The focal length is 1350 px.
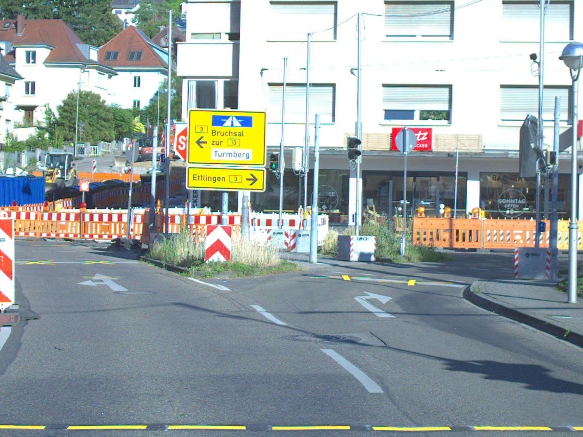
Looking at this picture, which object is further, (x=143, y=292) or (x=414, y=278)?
(x=414, y=278)

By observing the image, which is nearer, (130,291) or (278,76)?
(130,291)

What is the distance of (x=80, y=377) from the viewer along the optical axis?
11.5 meters

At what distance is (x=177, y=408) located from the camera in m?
9.83

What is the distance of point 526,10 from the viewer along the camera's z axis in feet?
158

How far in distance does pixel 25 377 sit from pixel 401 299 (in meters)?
10.6

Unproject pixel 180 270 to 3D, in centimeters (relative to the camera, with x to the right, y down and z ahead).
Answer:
(-234, 109, 2854)

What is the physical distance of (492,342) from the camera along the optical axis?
1493cm

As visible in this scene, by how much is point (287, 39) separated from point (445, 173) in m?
7.61

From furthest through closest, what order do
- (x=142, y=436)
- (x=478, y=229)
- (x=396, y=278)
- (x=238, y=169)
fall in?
(x=478, y=229), (x=238, y=169), (x=396, y=278), (x=142, y=436)

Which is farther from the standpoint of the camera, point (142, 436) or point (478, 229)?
point (478, 229)

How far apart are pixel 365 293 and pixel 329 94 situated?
2795 centimetres

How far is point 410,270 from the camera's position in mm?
29822

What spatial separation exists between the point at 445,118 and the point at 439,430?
40.3 meters

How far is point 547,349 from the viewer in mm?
14563

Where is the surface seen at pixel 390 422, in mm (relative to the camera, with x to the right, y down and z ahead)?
(701, 1436, 9621)

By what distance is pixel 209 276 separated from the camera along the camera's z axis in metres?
26.1

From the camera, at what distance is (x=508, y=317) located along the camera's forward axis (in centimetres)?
1867

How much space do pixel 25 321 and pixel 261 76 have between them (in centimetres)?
3432

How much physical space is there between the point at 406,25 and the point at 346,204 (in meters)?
6.81

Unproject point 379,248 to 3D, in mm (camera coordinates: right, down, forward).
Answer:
(2141, 735, 32853)

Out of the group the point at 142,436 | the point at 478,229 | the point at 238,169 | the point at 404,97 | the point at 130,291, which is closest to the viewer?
the point at 142,436

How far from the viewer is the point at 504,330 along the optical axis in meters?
16.5
